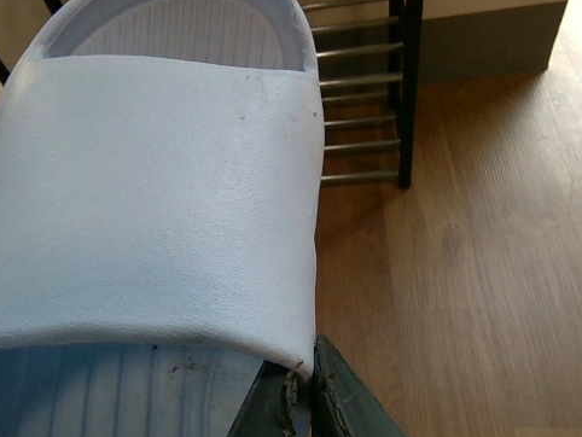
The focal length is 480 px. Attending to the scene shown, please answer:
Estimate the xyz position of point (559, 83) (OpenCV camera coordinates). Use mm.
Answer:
(419, -210, 783)

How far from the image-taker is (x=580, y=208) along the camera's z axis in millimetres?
637

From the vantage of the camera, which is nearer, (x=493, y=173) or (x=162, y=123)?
(x=162, y=123)

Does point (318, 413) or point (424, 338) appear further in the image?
point (424, 338)

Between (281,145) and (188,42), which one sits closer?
(281,145)

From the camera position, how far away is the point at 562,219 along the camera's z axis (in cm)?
63.0

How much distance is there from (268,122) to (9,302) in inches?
2.48

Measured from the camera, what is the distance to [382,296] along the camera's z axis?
59.4 centimetres

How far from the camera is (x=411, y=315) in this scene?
1.888 feet

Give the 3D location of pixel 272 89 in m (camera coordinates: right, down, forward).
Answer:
(-0.004, -0.030, 0.113)

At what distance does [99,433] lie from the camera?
111mm

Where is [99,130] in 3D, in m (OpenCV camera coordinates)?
(-0.041, -0.019, 0.101)

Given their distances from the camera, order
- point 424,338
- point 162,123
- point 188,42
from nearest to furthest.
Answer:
1. point 162,123
2. point 188,42
3. point 424,338

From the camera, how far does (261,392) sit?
0.074 metres

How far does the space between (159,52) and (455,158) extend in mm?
632

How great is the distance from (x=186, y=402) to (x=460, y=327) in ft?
1.647

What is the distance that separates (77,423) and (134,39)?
4.24 inches

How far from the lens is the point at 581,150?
0.693m

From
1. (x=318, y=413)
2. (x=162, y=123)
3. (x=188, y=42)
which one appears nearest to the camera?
(x=318, y=413)

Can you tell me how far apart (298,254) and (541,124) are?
0.746 metres

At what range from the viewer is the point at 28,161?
0.098 m

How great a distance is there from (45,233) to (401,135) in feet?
1.963

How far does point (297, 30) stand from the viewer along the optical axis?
0.440ft
